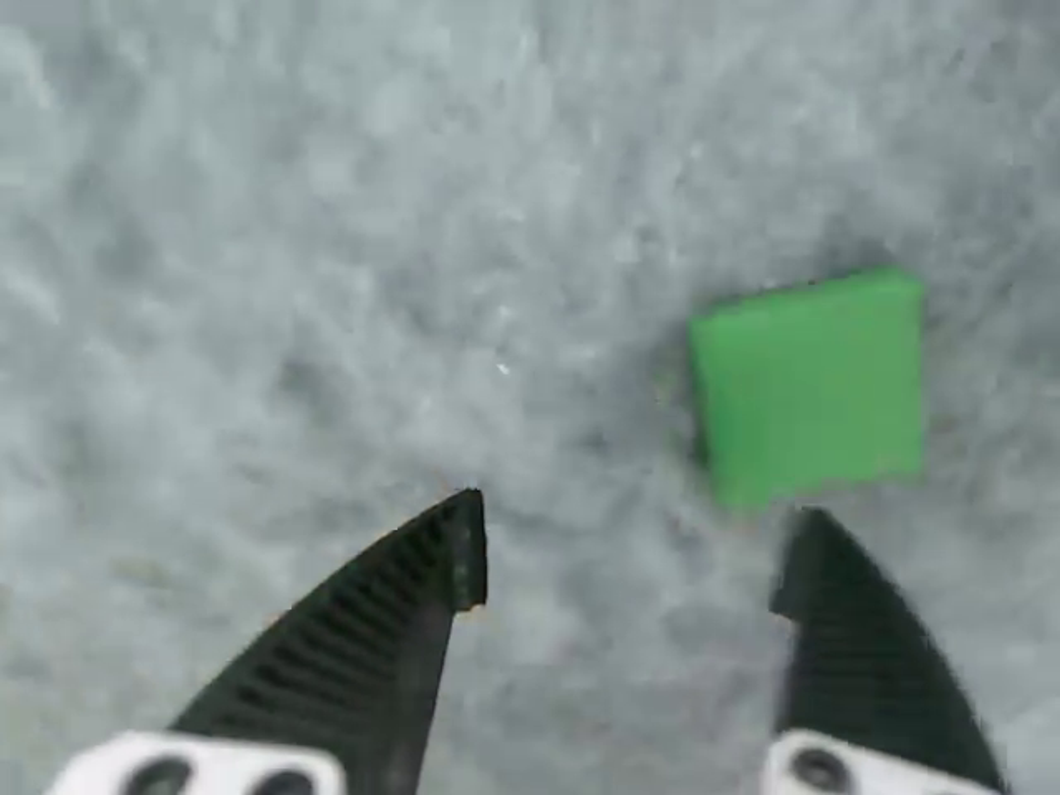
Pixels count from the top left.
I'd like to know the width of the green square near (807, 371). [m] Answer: Approx. 0.038 m
